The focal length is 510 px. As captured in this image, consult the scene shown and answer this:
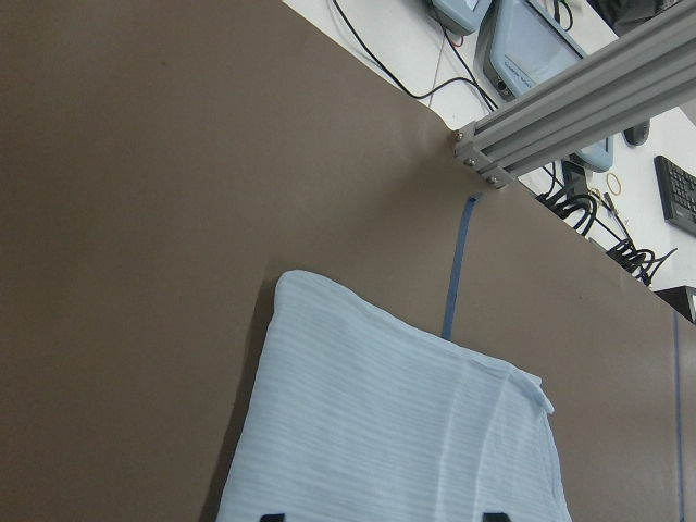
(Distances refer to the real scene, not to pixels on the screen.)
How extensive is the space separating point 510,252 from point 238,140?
0.29 meters

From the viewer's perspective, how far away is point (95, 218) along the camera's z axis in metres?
0.28

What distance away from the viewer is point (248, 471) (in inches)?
11.43

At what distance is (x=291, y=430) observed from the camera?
31.2 centimetres

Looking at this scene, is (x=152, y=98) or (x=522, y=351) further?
(x=522, y=351)

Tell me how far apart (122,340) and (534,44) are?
0.78m

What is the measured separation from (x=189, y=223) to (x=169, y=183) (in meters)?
0.03

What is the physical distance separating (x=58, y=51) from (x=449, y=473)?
0.38m

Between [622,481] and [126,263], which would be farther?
[622,481]

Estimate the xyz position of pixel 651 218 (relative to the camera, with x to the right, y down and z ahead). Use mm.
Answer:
(579, -88, 963)

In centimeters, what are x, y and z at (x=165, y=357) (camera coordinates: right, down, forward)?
(-10.2, 5.2, 28.1)

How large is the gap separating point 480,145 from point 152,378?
1.087 ft

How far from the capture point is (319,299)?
0.34m

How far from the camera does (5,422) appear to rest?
0.23 metres

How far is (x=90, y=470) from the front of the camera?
0.810 ft

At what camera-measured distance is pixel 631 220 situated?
0.91m

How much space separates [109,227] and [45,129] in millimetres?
62

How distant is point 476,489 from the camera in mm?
389

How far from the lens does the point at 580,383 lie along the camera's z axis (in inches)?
20.05

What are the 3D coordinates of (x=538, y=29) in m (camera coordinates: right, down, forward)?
(0.307, -0.378, 0.816)

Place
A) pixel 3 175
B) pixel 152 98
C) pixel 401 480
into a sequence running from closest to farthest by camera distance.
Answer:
1. pixel 3 175
2. pixel 152 98
3. pixel 401 480

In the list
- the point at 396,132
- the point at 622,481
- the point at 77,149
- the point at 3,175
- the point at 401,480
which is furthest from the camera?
the point at 622,481

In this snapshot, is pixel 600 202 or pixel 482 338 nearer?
pixel 482 338
